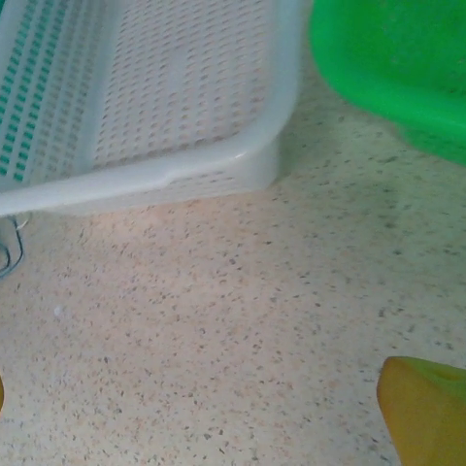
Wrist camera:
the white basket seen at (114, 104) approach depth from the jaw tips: 330 millimetres
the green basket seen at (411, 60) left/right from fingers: Right by 130 millimetres
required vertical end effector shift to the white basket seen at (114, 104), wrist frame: Up by 23 millimetres
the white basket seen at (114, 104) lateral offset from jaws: Left by 72 millimetres
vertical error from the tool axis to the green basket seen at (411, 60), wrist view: Up by 67 millimetres
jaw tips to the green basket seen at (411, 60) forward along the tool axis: 174 millimetres
